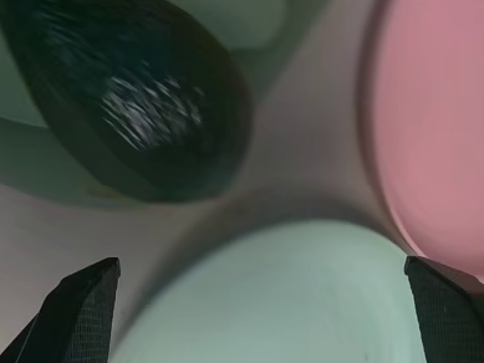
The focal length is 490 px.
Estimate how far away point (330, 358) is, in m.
0.252
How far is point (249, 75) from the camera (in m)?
0.202
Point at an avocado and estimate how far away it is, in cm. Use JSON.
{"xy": [137, 90], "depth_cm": 15.3}
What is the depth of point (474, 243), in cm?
26.7
